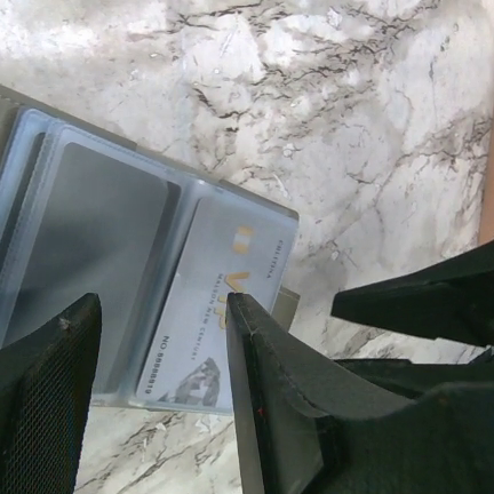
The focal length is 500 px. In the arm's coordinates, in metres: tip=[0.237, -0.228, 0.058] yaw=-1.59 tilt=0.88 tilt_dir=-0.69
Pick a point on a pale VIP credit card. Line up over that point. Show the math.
Pale VIP credit card: pixel (241, 236)
Going straight down, the gripper lands at: (104, 274)
Error right in the picture ~ 0.064 m
Error up in the picture ~ 0.006 m
Picture right, in the arm's axes = (cos(yaw), sin(yaw)) = (cos(-1.59), sin(-1.59)) = (-0.019, -1.000)
Picture up, in the arm's axes = (-sin(yaw), cos(yaw)) = (1.000, -0.019)
Move = error right * picture right + error up * picture up = 0.064 * (-0.019, -1.000) + 0.006 * (1.000, -0.019) = (0.005, -0.064) m
Goal = tip + move = (0.237, -0.228) + (0.005, -0.064) = (0.242, -0.292) m
Distance to move = sqrt(0.005**2 + (-0.064)**2) = 0.064 m
Lined up before moving (within 0.02 m)? 0.064 >= 0.02, so no
